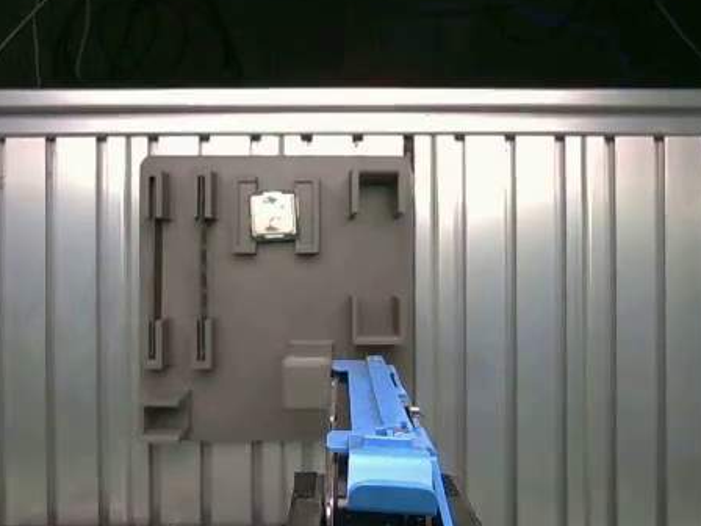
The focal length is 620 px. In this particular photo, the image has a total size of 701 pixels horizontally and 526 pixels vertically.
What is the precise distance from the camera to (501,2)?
4.322ft

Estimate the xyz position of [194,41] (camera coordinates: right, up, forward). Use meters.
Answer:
(-0.331, 0.470, 1.305)

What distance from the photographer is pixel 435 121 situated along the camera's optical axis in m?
0.483

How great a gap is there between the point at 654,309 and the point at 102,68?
3.961ft

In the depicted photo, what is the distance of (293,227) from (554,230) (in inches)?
8.01

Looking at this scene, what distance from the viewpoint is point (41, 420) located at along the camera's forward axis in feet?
1.550

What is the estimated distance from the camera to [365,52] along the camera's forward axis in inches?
51.67

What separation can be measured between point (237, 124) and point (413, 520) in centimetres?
39.9

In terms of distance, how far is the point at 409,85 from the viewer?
1.318 meters

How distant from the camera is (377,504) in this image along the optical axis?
122mm

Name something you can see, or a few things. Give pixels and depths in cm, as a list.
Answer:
- disk [384,425]: 15.3 cm
- grey fixture plate [237,348]: 46.9 cm
- ribbed aluminium table [626,348]: 48.5 cm
- small square chip [269,215]: 45.8 cm

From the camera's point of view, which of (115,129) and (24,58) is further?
(24,58)

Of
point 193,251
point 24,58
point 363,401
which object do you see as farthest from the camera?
point 24,58

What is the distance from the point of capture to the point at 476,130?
19.02 inches

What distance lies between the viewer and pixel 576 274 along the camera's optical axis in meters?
0.485

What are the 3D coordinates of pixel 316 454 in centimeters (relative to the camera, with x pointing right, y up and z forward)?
(-2.6, -14.8, 47.7)

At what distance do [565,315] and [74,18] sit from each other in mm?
1249

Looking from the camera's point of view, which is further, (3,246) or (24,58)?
(24,58)
